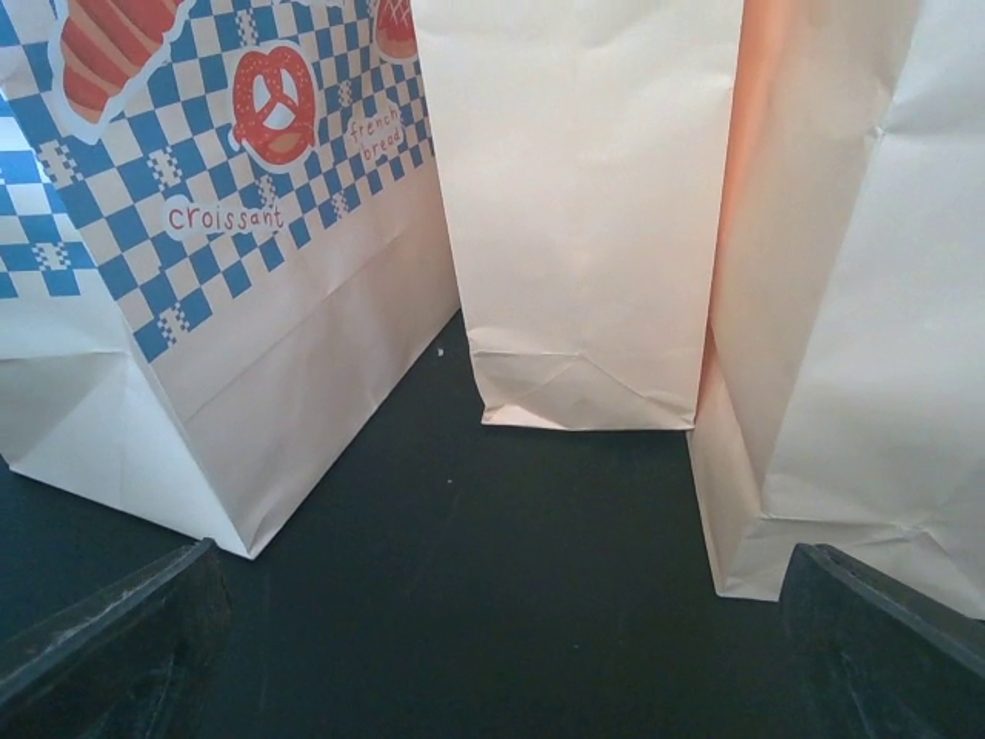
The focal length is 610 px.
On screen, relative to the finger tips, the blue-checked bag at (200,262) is higher.
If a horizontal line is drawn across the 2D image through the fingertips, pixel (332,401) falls above it.
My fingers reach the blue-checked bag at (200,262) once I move 0.11 m to the left, 0.01 m up and 0.14 m forward.
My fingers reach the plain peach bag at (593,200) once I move 0.04 m to the right, 0.03 m up and 0.17 m forward.
